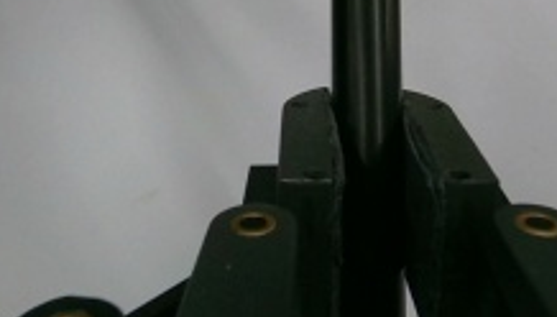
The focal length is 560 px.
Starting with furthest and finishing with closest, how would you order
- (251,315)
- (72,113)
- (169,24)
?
1. (169,24)
2. (72,113)
3. (251,315)

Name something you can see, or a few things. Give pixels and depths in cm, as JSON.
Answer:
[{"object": "brush handle", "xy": [364, 52], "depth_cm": 8.0}]

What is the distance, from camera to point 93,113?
0.19 metres

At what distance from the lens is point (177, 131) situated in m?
0.19

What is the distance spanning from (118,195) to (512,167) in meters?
0.13

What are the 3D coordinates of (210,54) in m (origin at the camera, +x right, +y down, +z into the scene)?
(-0.025, -0.039, 0.208)

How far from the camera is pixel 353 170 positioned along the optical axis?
3.32 inches

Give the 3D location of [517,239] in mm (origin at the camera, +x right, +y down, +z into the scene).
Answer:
(27, 9, 63)

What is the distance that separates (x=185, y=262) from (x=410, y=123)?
104mm

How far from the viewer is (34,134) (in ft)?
0.62

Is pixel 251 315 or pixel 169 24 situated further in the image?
pixel 169 24

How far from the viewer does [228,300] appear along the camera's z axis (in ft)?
0.19

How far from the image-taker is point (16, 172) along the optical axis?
0.18 meters

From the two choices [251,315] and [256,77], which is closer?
[251,315]

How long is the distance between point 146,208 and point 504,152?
0.405 feet

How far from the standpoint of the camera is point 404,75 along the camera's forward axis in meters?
0.21

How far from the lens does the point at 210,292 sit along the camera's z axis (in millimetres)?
58
